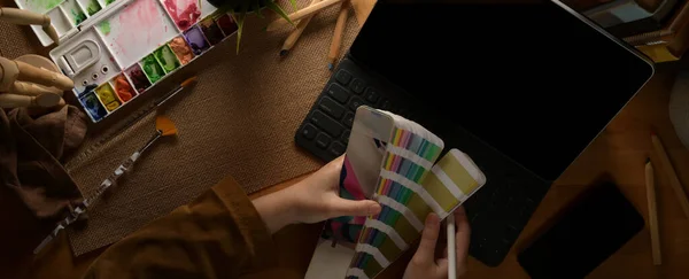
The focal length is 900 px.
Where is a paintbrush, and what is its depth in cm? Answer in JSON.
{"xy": [111, 180], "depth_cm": 96.7}
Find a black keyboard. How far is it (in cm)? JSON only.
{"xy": [500, 171], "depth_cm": 95.0}
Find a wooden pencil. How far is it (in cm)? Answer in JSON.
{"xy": [652, 214], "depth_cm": 97.6}
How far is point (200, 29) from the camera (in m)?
0.972
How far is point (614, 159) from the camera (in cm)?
98.5
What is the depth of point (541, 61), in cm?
86.2
